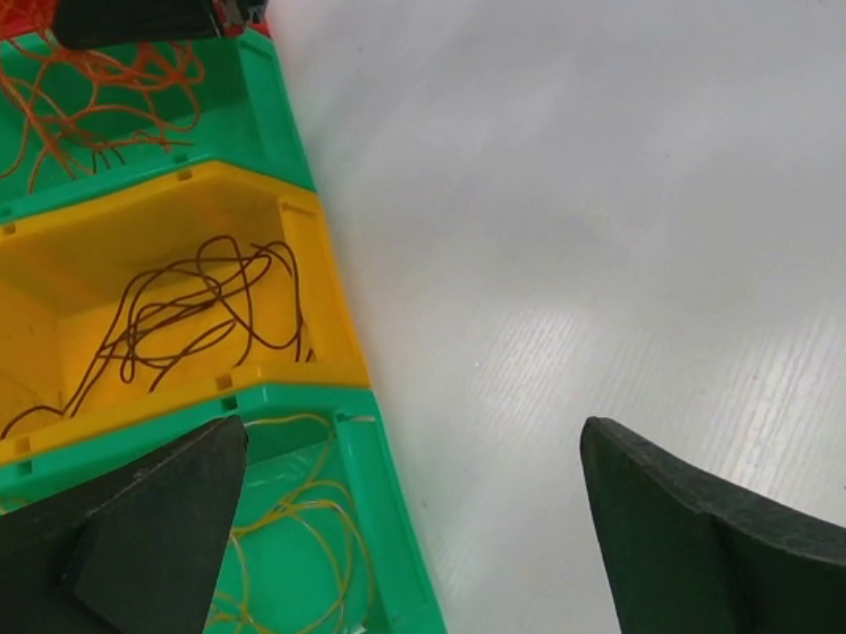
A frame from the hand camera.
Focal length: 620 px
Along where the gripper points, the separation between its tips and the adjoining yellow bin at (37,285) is 6.1 inches.
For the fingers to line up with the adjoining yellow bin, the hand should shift 8.1 inches to the left.
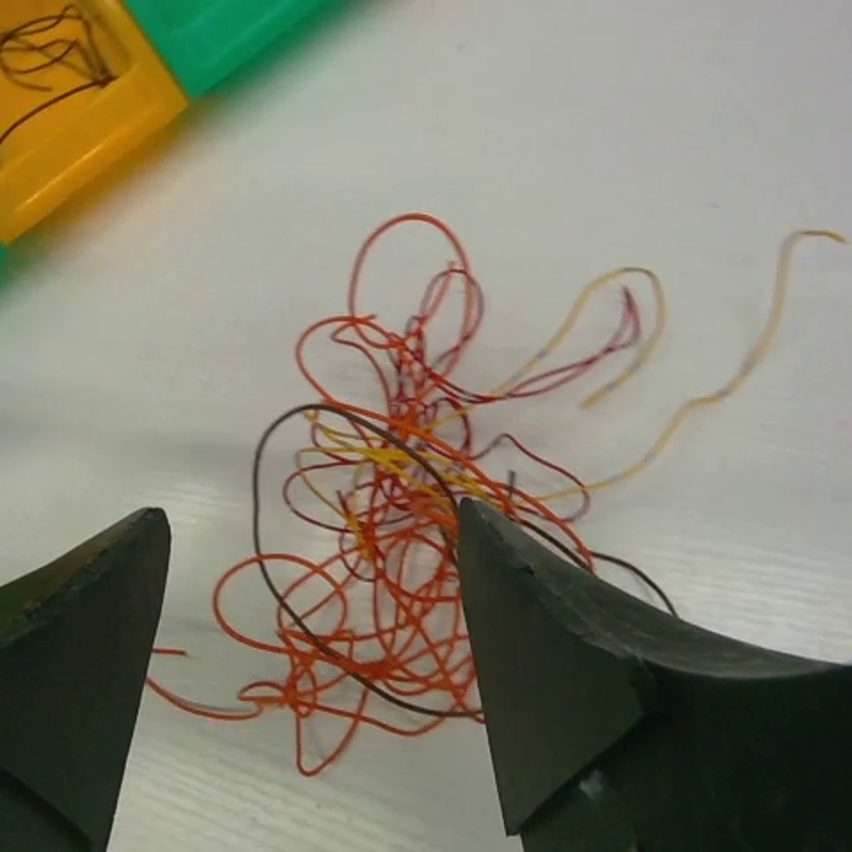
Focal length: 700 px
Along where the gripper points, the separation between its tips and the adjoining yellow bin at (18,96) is 13.3 inches.
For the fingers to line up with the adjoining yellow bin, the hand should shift 7.2 inches to the left.
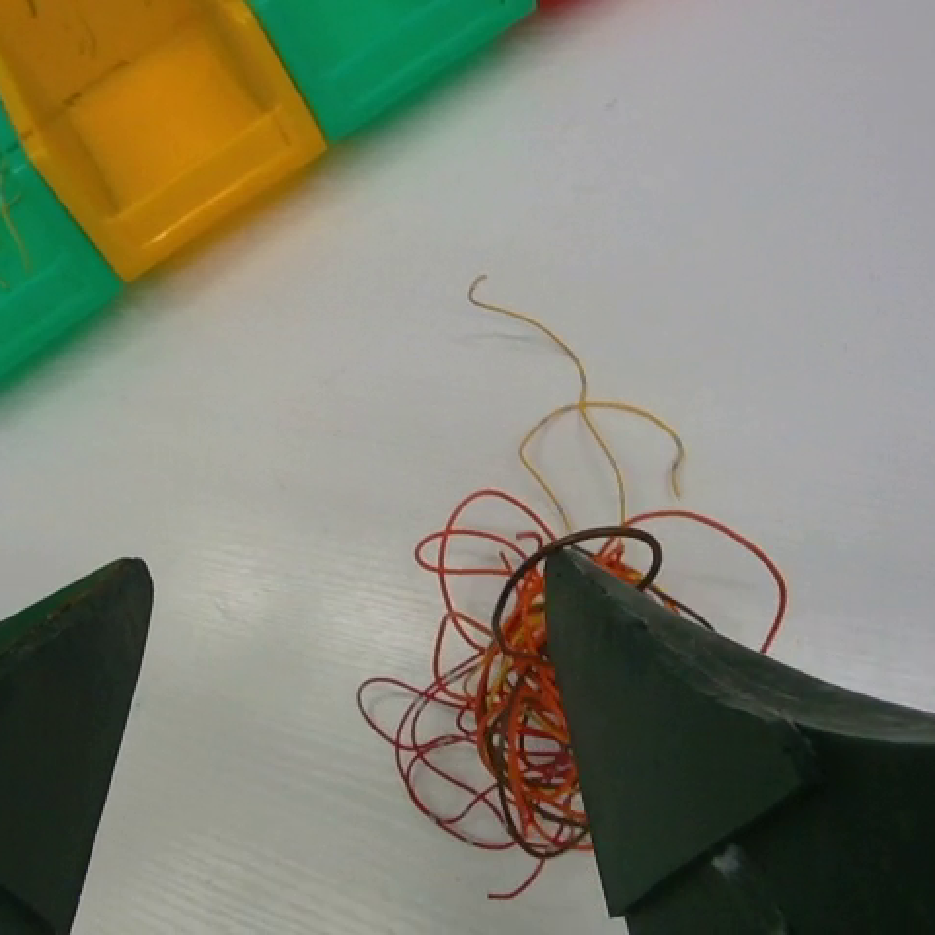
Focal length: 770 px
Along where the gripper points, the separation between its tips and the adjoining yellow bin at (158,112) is 14.4 inches.
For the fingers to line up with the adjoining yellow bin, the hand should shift 4.6 inches to the left.
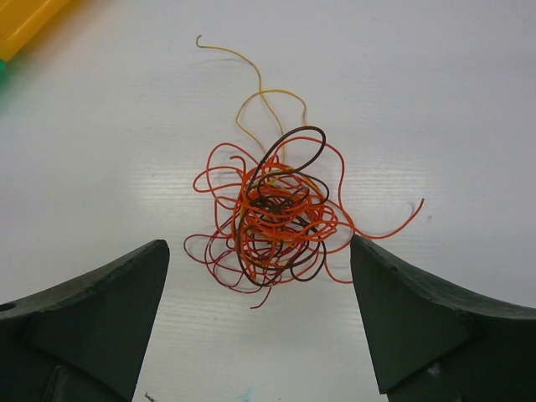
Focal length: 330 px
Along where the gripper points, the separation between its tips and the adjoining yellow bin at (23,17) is 8.6 inches.
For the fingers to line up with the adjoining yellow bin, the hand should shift 8.0 inches to the left.
